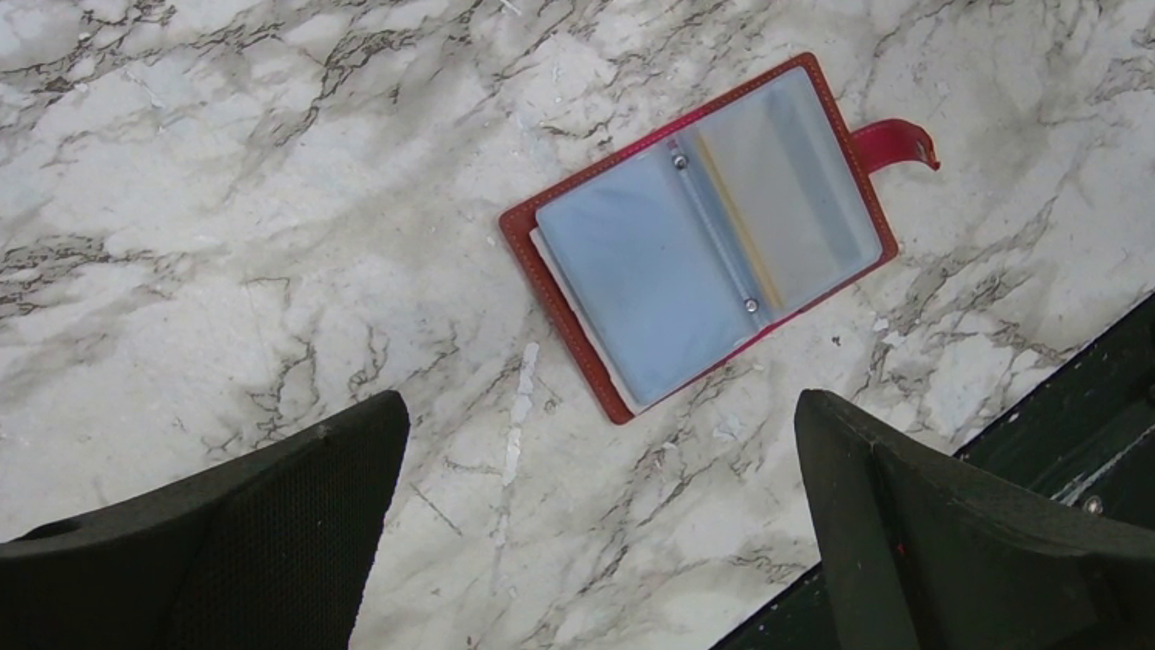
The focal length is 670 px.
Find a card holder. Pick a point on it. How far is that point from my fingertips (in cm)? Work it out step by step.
Where the fingertips would meet: at (600, 404), depth ≈ 14.9 cm
Card holder: at (692, 242), depth ≈ 28.6 cm
Forward = object depth − fingertip depth = 28.6 − 14.9 = 13.7 cm
Right of the fingertips ≈ 3.3 cm
Down from the fingertips ≈ -5.2 cm
Total distance = √(forward² + right² + down²) = √(13.7² + 3.3² + (-5.2)²) = 15.0 cm
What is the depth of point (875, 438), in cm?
10.9
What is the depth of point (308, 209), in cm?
25.8
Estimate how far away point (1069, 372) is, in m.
0.361
